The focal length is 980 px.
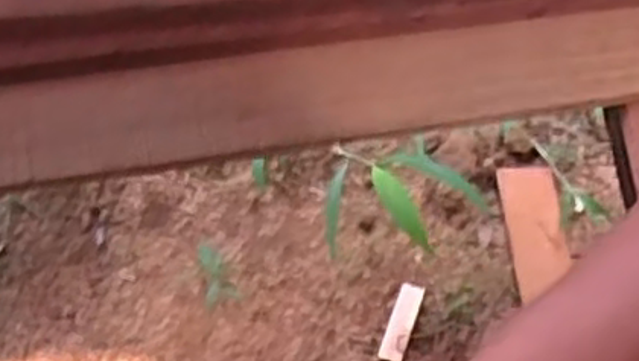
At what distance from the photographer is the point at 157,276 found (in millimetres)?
1322

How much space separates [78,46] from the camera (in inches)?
21.03

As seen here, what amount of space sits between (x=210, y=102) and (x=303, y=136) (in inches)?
2.21

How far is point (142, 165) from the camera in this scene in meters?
0.535

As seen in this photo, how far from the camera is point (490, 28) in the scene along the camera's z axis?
1.894 ft

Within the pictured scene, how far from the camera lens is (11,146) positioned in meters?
0.537

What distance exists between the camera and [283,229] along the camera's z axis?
134.6 cm

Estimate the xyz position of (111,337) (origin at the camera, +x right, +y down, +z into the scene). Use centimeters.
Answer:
(-27.1, 20.5, 127.2)

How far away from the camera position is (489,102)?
0.566 meters

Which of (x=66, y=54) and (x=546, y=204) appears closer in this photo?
(x=66, y=54)

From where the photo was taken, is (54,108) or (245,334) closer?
(54,108)

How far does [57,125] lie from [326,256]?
79.5 cm

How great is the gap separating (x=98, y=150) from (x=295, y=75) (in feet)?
0.399

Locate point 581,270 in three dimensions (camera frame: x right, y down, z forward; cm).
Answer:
(8.5, 2.9, 32.3)

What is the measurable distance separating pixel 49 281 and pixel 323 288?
0.367m

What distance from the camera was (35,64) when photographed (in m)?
0.539

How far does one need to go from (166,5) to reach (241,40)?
0.161 ft

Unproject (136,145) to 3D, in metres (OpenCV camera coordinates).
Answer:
(-0.101, -0.019, 0.538)

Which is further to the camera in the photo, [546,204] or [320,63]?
[546,204]

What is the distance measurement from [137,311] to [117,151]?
79.6 cm

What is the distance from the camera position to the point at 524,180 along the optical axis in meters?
1.368
